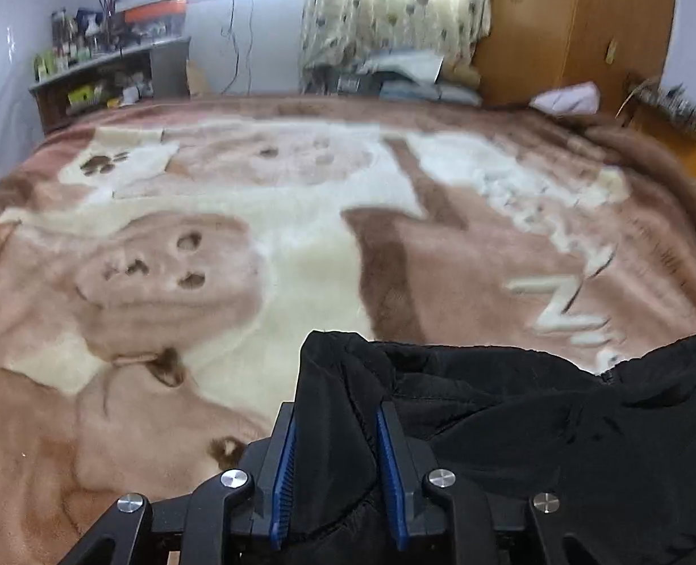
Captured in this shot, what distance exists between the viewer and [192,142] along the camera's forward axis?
64.9cm

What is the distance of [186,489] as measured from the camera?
207 mm

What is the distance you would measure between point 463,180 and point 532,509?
2.058 ft

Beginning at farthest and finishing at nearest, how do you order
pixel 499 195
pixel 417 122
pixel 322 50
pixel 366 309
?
pixel 322 50 > pixel 417 122 > pixel 499 195 > pixel 366 309

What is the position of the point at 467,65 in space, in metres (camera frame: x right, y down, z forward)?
(0.595, -1.101, 1.427)

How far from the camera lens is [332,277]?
382mm

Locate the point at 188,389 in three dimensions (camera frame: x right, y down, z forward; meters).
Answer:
(-0.138, 0.089, 0.268)

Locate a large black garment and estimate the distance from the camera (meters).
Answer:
(599, 433), 0.164 meters

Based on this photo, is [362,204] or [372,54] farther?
[372,54]

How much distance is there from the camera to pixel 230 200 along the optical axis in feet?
1.596

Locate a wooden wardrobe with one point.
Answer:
[570,7]

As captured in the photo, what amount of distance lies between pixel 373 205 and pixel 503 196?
0.269 m

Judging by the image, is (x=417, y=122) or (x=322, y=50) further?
(x=322, y=50)

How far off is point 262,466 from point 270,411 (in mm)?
199

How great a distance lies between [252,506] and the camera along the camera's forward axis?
0.215 ft

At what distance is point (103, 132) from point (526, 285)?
0.928 metres

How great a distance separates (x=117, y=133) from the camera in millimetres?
641

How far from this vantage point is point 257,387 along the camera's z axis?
28.0 cm

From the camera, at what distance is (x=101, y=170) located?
1.806ft
